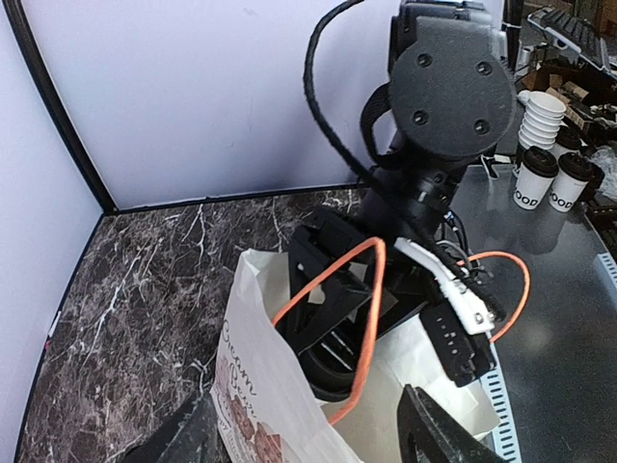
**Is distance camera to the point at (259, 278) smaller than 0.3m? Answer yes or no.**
Yes.

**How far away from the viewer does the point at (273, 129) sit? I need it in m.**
0.701

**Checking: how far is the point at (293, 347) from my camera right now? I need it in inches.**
8.9

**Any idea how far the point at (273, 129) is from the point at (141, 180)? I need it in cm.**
37.8

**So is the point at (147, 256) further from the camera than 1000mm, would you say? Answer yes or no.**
No.

